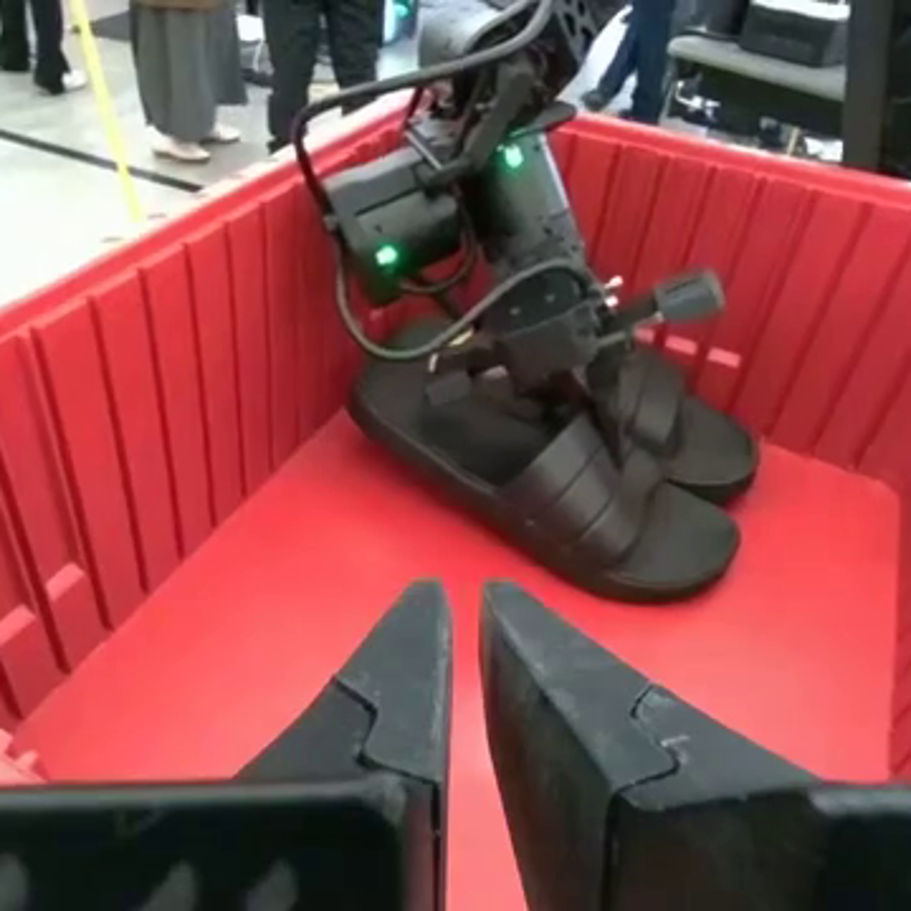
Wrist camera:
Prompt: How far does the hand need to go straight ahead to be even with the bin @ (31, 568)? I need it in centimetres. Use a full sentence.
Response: Only counting the approach direction, the bin @ (31, 568) is forward of the fingertip plane by 22.7 centimetres.

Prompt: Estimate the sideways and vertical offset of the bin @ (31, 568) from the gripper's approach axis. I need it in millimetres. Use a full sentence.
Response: The sideways and vertical offset from the gripper's axis to the bin @ (31, 568) is 169 millimetres left and 111 millimetres down.

